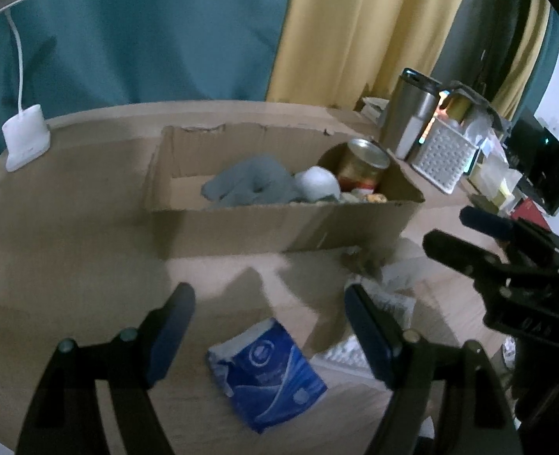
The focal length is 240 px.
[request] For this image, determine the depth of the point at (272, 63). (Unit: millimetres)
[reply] It's 408 millimetres away.
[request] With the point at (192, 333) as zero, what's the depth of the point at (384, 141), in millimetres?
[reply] Approximately 253 millimetres.
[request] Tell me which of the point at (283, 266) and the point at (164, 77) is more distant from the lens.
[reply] I'd go with the point at (164, 77).
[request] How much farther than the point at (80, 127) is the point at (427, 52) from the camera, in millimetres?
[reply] Roughly 94 millimetres farther from the camera.
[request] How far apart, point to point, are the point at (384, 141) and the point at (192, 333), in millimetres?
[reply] I get 442 millimetres.
